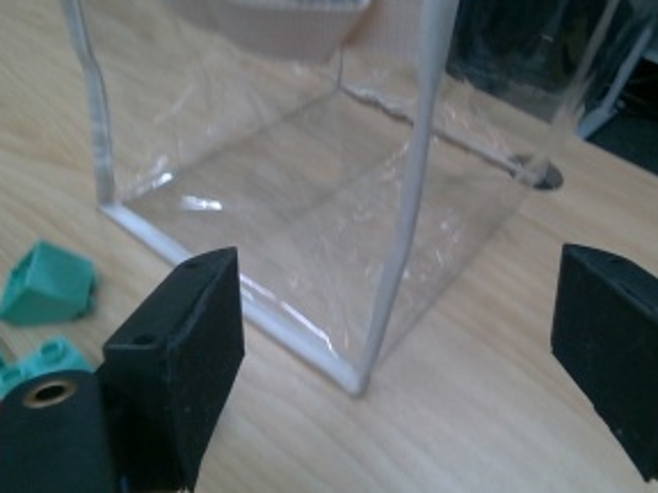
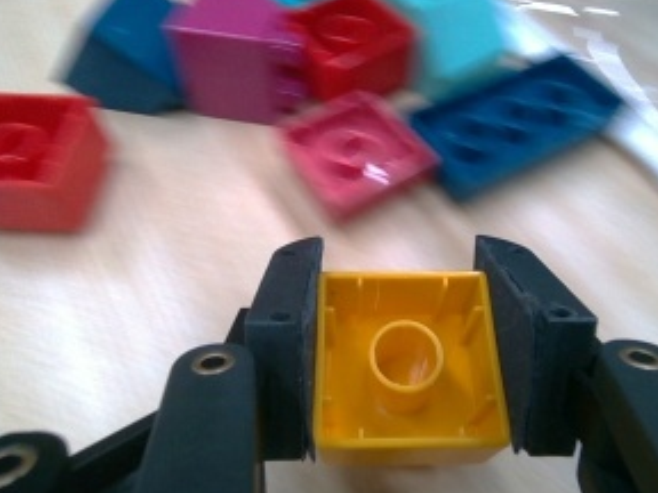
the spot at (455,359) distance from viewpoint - 9 cm
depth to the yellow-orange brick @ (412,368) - 9 cm
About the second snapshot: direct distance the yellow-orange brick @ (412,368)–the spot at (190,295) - 6 cm
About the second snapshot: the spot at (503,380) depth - 8 cm
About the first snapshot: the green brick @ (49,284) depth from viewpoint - 25 cm
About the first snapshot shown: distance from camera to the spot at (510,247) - 33 cm
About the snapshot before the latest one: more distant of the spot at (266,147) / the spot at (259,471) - the spot at (266,147)
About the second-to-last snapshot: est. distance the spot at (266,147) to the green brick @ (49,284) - 18 cm
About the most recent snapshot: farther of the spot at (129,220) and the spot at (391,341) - the spot at (129,220)
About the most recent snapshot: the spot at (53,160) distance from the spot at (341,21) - 9 cm
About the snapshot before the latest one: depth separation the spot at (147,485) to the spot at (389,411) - 17 cm
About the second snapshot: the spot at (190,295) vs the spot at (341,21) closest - the spot at (190,295)
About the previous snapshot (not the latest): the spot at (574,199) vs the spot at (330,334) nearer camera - the spot at (330,334)
